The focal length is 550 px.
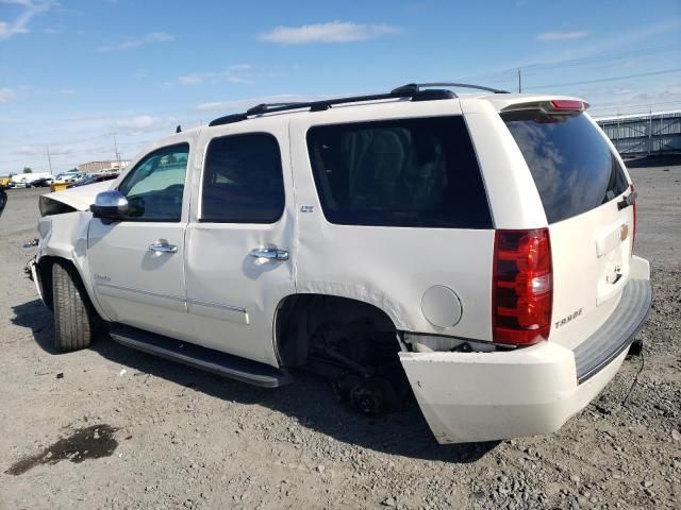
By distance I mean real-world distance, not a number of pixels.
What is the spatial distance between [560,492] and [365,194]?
5.82ft

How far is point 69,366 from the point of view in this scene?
481cm

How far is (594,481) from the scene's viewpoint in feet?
8.95

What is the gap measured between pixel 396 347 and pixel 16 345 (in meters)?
4.09

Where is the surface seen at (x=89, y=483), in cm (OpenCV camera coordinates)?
(-140, 129, 309)

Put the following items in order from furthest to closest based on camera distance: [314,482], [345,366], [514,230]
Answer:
[345,366], [314,482], [514,230]

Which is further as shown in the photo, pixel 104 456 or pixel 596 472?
pixel 104 456

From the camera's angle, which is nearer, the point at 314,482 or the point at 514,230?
the point at 514,230

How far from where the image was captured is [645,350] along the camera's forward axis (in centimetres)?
409

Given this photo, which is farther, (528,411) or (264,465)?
(264,465)

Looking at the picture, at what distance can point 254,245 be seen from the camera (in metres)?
3.37

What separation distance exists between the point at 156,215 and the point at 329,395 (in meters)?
1.84

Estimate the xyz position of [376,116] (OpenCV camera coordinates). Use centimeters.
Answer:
(19, -74, 295)

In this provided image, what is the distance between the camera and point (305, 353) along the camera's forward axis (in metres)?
3.56

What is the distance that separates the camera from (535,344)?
2.52m

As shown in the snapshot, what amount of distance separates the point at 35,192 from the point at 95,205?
43.6 metres

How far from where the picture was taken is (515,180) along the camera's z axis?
98.0 inches

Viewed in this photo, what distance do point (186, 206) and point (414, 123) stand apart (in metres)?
1.80

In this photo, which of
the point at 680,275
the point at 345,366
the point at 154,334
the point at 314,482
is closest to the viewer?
the point at 314,482

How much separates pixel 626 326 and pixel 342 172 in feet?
5.92

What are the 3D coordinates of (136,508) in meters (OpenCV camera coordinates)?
(-1.05, 1.31, 2.85)

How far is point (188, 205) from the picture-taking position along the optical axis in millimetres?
3809

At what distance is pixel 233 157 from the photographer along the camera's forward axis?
365 centimetres
